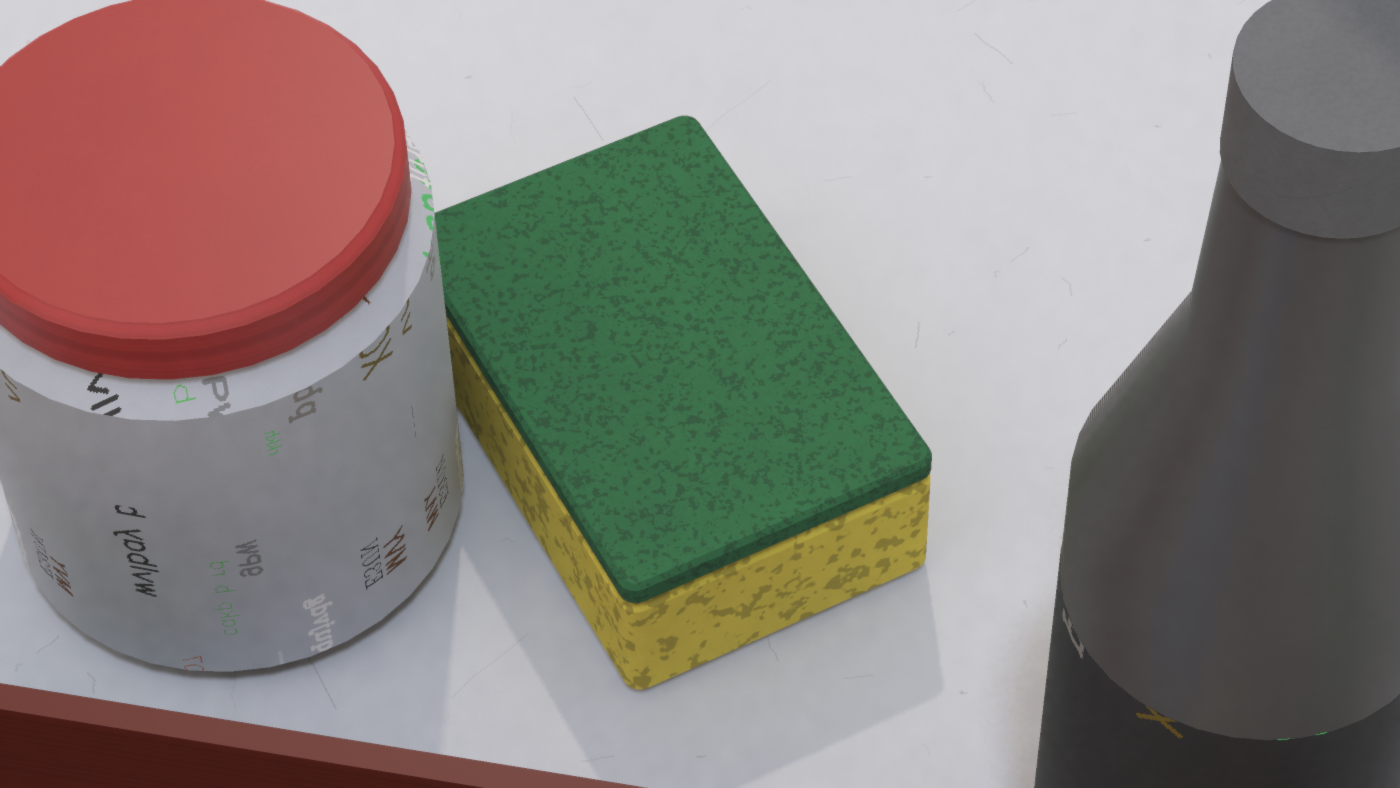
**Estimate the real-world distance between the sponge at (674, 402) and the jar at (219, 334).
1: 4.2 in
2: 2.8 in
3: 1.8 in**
1

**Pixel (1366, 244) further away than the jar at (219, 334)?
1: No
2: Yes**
1

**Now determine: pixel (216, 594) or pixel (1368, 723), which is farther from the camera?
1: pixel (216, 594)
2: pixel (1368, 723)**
1

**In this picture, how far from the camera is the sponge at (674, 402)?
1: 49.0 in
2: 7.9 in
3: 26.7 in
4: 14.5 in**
3

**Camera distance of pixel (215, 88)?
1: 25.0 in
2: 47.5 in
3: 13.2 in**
1

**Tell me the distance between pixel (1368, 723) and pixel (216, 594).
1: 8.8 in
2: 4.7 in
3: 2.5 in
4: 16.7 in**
1

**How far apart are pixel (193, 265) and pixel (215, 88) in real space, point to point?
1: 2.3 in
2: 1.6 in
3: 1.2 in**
2

